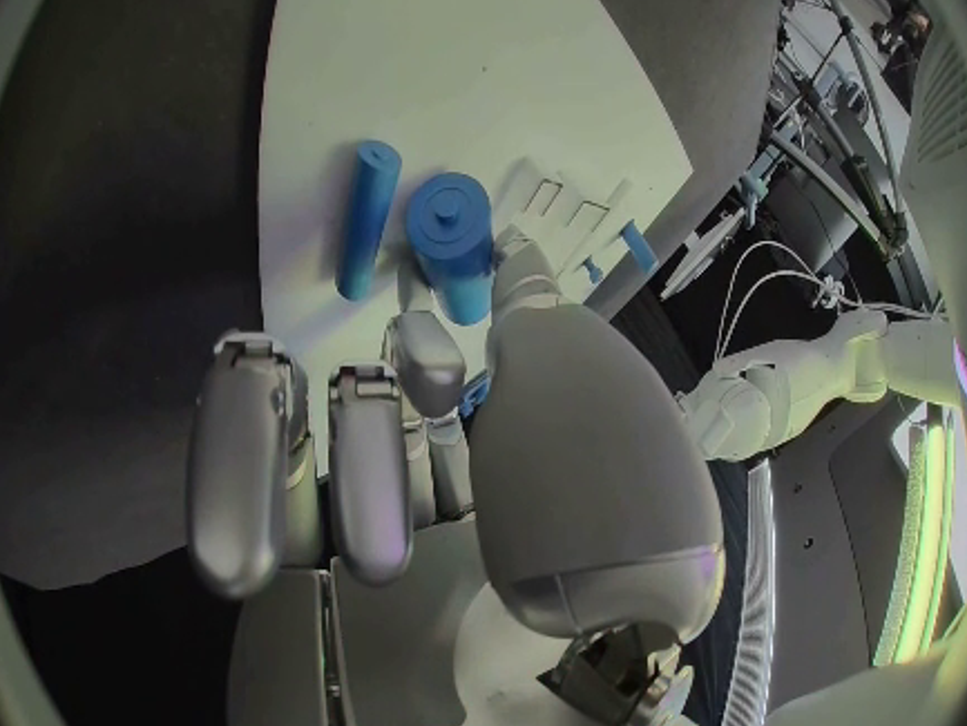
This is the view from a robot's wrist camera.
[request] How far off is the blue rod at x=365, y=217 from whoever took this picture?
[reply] ~88 mm.
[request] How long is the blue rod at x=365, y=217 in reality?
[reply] ~50 mm.
